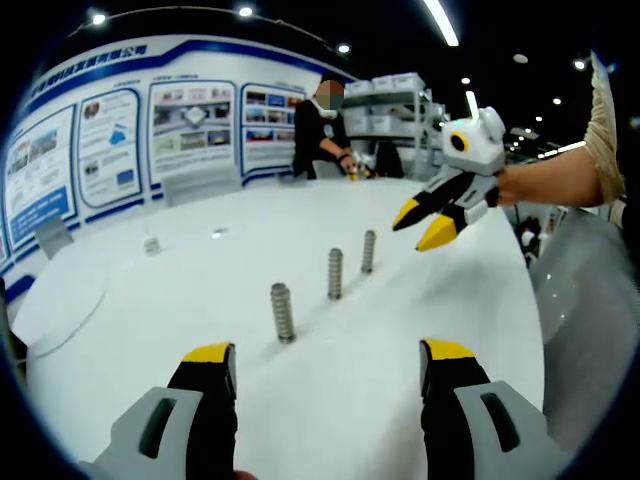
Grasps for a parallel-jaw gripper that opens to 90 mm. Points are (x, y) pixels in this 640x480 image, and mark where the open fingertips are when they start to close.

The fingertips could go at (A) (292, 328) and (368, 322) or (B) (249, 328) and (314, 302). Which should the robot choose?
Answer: B

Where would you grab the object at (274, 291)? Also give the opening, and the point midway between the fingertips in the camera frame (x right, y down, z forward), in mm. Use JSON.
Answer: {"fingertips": [[248, 314], [319, 314]], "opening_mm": 62, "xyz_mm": [-35, 60, 172]}

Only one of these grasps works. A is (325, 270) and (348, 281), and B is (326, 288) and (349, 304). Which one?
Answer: A

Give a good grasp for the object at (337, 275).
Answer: [[326, 270], [344, 282]]

